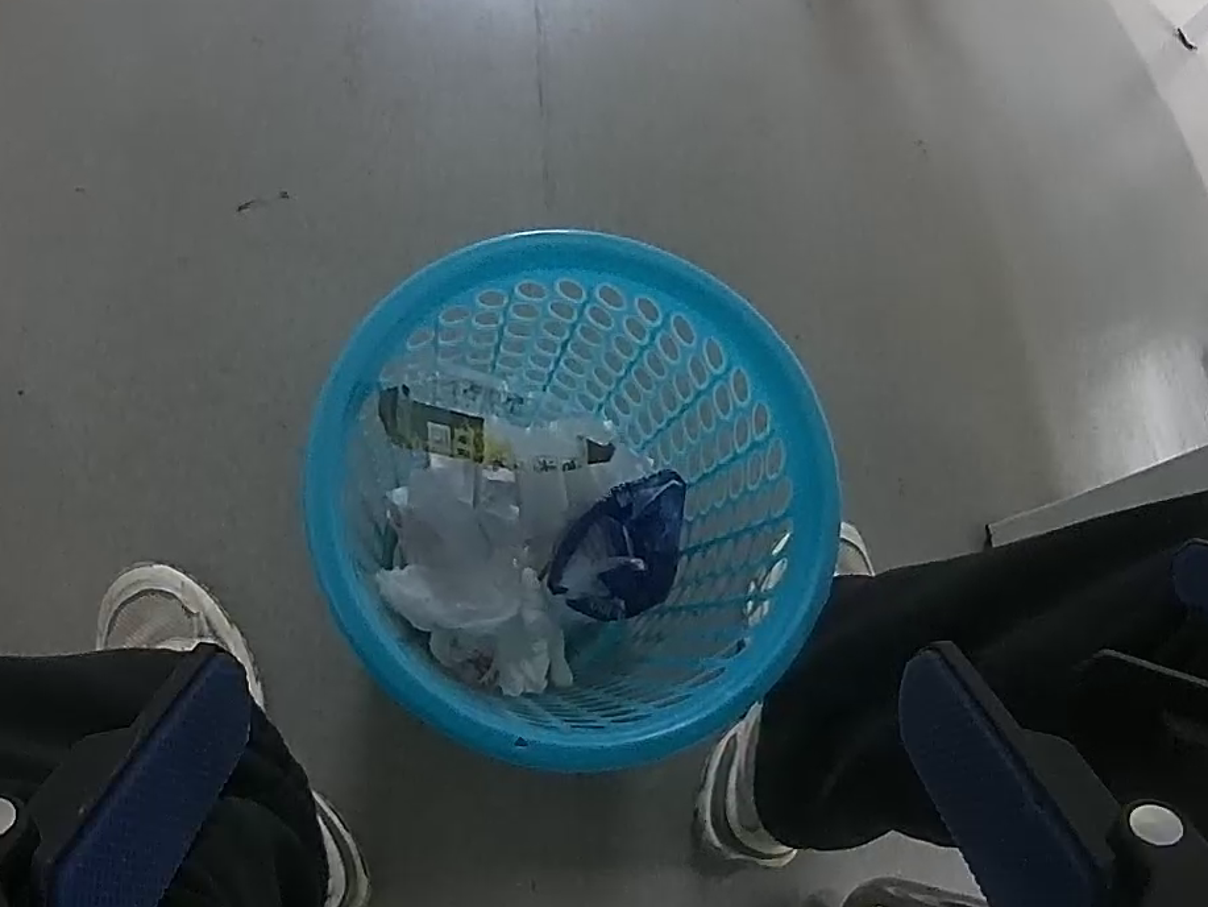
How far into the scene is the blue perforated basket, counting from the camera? It's 19 inches away.
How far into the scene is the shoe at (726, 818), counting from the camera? It's 21 inches away.
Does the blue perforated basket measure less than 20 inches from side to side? yep
